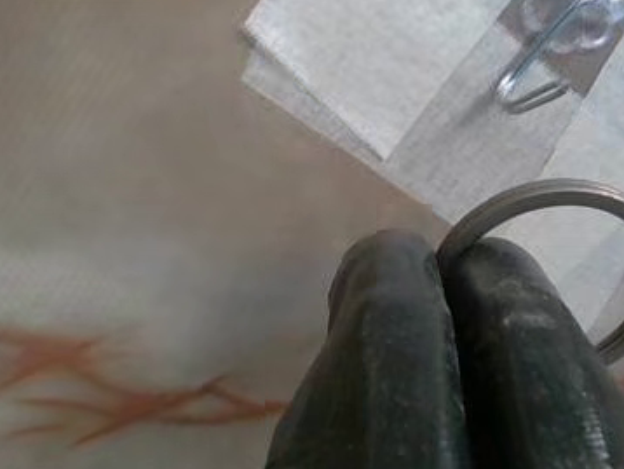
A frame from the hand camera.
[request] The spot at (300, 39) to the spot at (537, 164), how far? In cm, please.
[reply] 5.6 cm
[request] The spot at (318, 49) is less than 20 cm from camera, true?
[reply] yes
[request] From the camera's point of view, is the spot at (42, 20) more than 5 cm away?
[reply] yes
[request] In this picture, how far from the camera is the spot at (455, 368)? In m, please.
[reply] 0.068 m
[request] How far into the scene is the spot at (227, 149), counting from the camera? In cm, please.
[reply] 12.5 cm
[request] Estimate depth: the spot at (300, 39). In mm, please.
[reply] 121 mm
